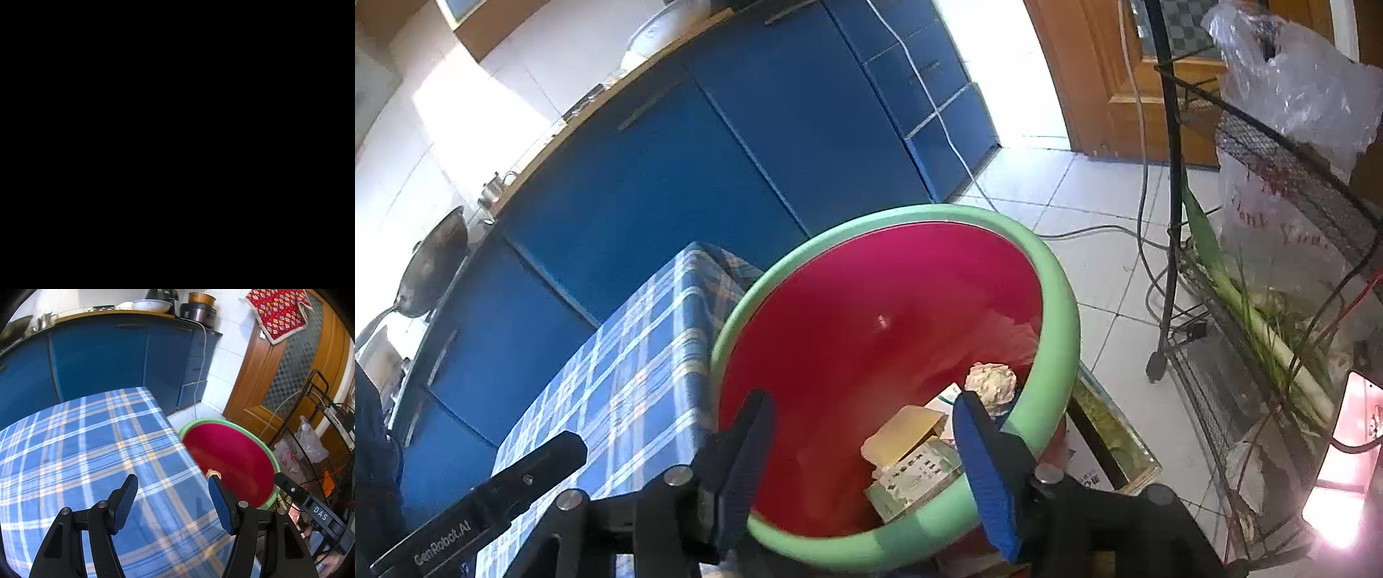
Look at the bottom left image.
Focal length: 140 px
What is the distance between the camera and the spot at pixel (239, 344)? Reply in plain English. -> About 33.6 inches.
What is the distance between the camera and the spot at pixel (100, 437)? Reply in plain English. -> About 8.3 inches.
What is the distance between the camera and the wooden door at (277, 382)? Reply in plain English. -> About 30.8 inches.
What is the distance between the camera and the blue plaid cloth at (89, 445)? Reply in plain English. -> About 7.7 inches.
